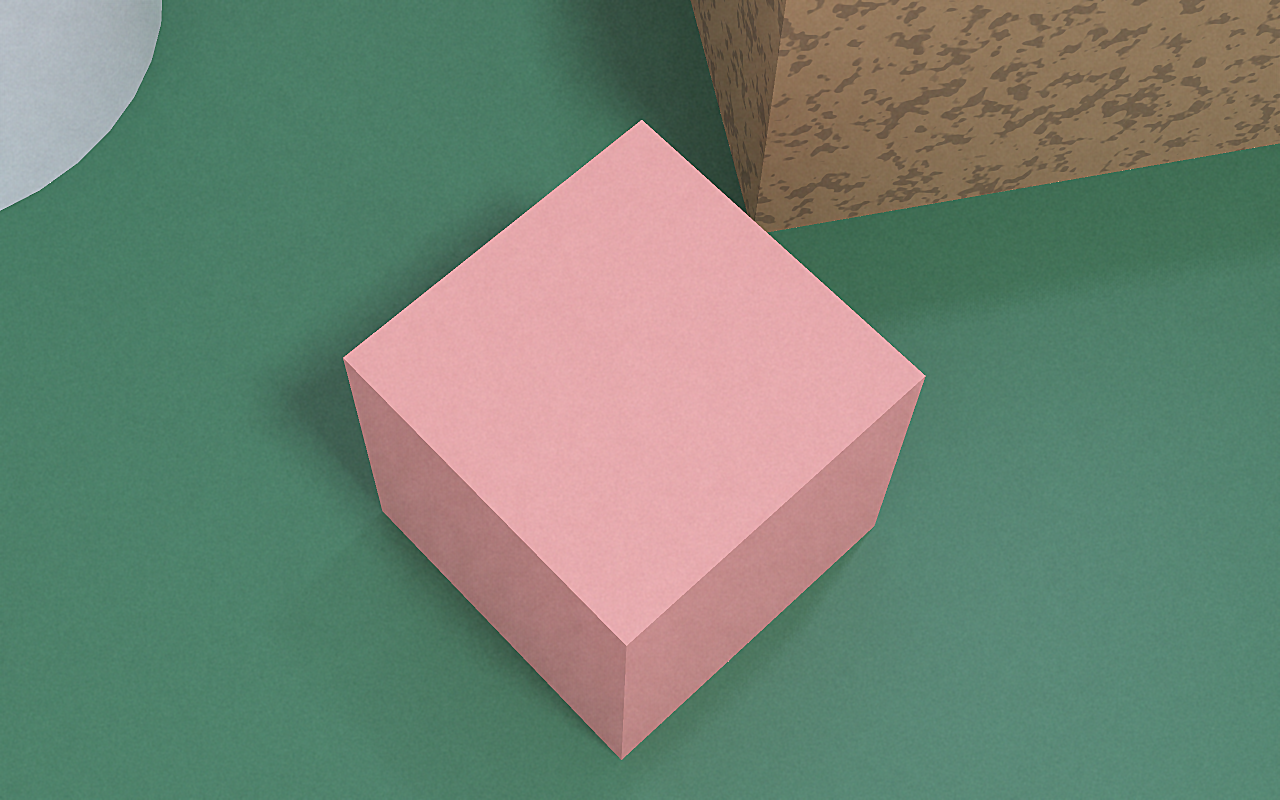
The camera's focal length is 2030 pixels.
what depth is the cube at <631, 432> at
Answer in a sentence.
The cube at <631, 432> has a depth from the camera of 243 mm.
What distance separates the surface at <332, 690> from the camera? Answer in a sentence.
In camera coordinates, the surface at <332, 690> has a depth of 281 mm.
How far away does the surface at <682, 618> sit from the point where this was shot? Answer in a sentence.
The z-distance from the camera to the surface at <682, 618> is 243 mm.
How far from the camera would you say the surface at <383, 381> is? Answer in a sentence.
The range from the camera to the surface at <383, 381> is 245 mm.
